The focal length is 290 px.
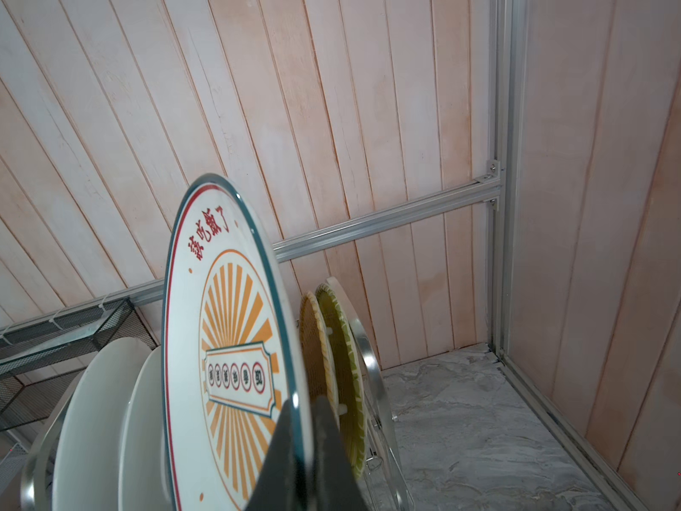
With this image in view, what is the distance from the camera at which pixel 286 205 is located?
560 mm

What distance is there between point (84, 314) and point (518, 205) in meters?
0.907

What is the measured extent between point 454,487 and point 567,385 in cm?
29.8

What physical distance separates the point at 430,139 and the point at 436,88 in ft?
0.252

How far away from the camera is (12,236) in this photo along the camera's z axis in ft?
1.638

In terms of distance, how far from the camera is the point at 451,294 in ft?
2.238

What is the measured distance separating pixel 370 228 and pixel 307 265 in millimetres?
152

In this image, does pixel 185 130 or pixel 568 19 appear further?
pixel 185 130

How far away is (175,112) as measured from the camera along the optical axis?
0.465 meters

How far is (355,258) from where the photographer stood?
622mm

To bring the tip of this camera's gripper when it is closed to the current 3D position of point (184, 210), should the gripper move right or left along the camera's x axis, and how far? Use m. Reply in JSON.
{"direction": "left", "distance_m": 0.084}

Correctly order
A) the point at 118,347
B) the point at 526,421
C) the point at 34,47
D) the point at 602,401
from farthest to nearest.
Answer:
the point at 526,421 → the point at 602,401 → the point at 34,47 → the point at 118,347

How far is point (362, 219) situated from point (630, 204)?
0.371m

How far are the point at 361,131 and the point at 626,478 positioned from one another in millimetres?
689

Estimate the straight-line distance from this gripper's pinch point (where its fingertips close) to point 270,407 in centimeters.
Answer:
4.1

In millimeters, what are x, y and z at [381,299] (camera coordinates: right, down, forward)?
(88, 94, 670)

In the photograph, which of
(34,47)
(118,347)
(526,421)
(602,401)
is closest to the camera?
(118,347)

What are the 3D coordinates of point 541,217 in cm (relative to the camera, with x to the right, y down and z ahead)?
(35.5, -6.4, 56.0)

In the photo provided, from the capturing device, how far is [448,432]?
60.1 centimetres

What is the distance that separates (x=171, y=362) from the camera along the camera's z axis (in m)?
0.196

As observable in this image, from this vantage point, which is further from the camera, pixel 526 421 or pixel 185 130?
pixel 526 421

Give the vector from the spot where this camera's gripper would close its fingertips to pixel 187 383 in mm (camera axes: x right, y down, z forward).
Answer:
(-96, 34, 93)

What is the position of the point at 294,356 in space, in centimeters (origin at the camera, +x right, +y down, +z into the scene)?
(-1.3, 2.5, 7.6)

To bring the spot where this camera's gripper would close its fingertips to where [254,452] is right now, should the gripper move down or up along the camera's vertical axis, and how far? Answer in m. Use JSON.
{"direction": "down", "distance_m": 0.037}

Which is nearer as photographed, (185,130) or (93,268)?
(185,130)

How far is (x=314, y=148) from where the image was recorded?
522 mm

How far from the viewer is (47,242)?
20.32 inches
